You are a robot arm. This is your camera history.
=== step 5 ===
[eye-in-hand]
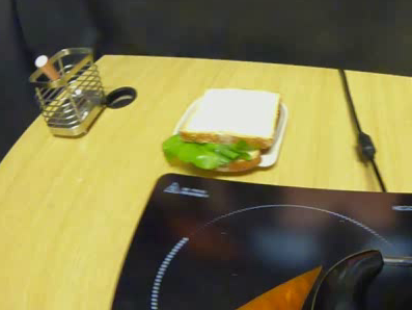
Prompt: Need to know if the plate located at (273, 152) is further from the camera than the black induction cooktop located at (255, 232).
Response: Yes

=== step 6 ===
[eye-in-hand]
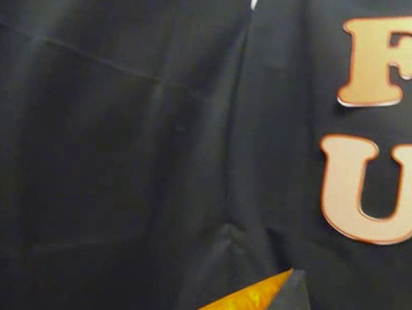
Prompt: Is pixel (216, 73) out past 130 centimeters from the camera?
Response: No

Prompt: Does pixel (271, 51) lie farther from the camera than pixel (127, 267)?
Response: Yes

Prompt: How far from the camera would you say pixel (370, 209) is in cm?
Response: 72.7 centimeters

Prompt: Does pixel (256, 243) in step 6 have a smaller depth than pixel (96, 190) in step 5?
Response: No

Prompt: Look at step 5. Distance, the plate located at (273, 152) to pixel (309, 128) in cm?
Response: 8.1 centimeters

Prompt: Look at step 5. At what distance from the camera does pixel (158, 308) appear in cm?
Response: 22.1 centimeters

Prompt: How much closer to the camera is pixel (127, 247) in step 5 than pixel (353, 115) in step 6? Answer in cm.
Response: 49.8 centimeters

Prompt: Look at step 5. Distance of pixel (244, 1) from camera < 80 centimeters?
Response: Yes

